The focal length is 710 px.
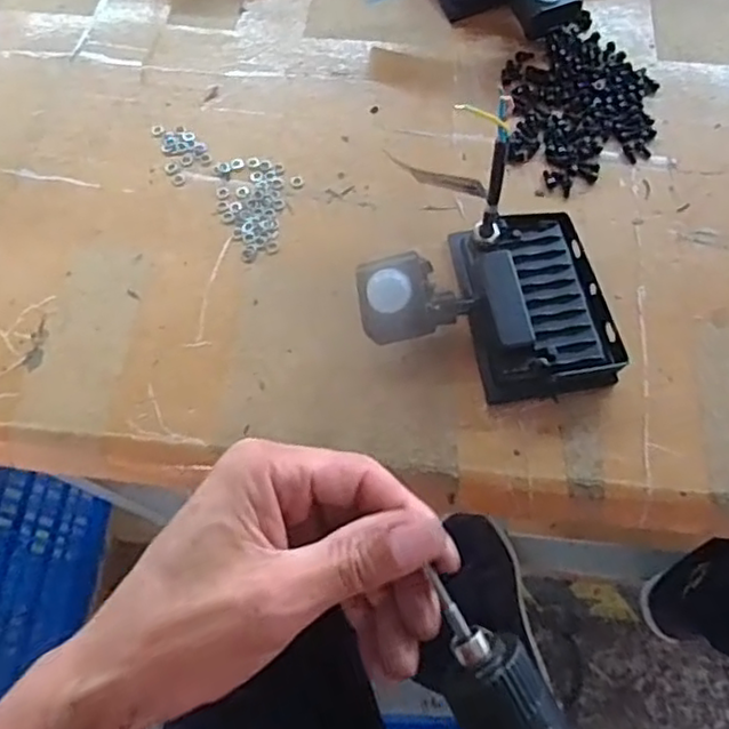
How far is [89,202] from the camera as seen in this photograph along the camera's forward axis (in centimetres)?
45.9

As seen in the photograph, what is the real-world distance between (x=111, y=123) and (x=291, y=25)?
5.98 inches

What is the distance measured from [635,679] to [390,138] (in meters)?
0.939

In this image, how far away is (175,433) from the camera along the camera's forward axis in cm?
40.5

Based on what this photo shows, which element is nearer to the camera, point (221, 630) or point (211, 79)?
point (221, 630)

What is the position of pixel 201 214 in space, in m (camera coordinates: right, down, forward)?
(-0.105, -0.099, 0.453)

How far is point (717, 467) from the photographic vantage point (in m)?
0.391

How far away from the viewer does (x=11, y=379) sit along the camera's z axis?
1.371 ft

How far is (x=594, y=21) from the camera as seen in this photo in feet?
1.622

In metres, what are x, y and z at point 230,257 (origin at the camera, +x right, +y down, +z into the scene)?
(-0.083, -0.069, 0.442)

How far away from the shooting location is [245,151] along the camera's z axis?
1.531ft

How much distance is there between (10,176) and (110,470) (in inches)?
8.32

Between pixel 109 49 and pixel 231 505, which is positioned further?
pixel 109 49

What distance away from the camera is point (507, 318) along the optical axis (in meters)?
0.392

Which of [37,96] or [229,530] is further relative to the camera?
[37,96]

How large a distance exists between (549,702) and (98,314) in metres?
0.308

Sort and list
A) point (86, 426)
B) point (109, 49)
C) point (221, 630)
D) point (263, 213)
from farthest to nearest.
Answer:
point (109, 49)
point (263, 213)
point (86, 426)
point (221, 630)

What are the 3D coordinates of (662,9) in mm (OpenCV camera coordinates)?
(229, -273, 499)

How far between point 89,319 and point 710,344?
0.363 m

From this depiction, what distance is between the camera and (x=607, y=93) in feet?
1.533

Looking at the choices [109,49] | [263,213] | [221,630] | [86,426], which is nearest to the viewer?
[221,630]

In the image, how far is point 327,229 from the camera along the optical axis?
0.447 metres

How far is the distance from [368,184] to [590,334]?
17.0 cm
